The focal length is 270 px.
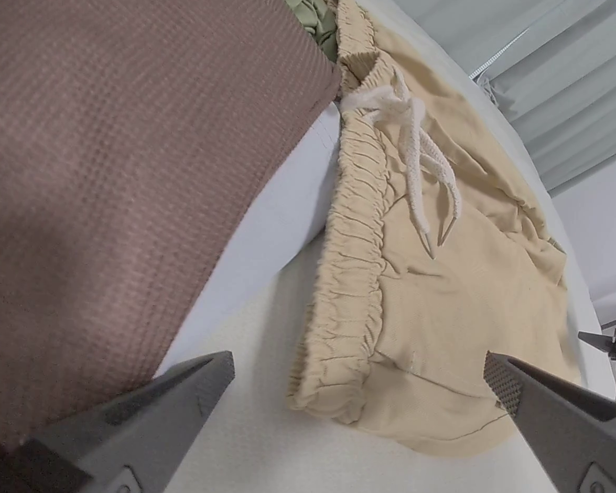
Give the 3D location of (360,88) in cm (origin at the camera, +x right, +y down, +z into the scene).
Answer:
(2.6, -8.4, 12.8)

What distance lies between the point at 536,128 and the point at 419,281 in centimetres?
181.8

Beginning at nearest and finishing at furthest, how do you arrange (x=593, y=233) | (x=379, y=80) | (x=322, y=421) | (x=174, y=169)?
(x=174, y=169)
(x=322, y=421)
(x=379, y=80)
(x=593, y=233)

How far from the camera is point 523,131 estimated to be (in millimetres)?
1226

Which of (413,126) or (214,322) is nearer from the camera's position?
(214,322)

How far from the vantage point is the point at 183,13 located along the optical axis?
6.9 cm

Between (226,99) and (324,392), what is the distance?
101mm

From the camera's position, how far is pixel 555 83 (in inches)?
34.61

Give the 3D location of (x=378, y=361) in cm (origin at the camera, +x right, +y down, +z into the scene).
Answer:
(2.6, 4.5, 9.8)

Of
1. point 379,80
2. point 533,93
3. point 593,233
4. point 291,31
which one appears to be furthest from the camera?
point 593,233

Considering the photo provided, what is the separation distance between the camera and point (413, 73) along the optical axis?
0.169m

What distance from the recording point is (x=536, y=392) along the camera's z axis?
54 mm

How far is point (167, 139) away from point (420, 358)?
0.123 metres

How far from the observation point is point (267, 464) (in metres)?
0.072

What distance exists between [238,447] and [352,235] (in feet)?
0.279

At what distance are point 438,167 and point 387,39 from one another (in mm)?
107

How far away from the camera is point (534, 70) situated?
2.828 feet

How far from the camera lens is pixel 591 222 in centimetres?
129.5

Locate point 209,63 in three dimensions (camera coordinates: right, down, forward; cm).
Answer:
(-3.4, -5.7, 7.5)

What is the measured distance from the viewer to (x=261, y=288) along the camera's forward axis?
3.67 inches

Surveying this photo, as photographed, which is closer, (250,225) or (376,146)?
(250,225)
